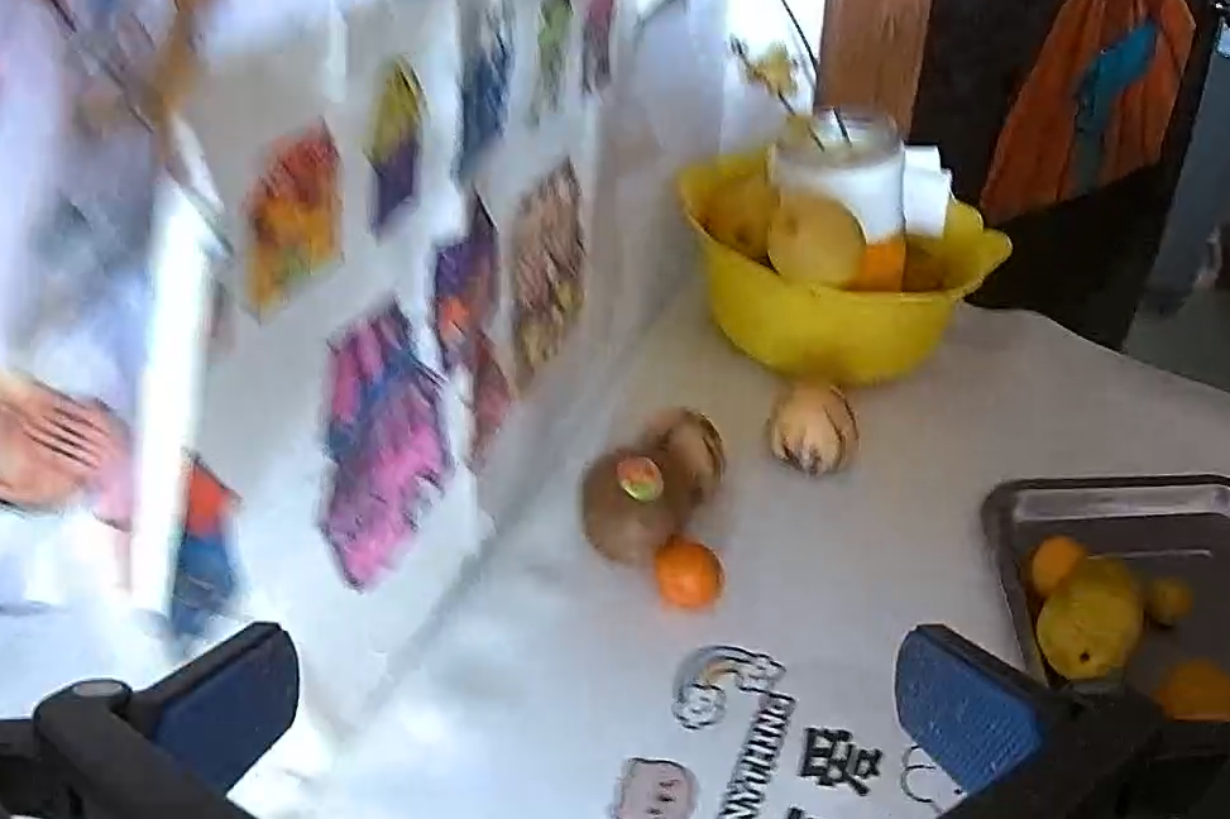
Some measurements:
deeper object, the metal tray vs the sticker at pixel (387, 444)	metal tray
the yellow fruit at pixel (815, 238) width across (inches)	2.3
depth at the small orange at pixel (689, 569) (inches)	17.7
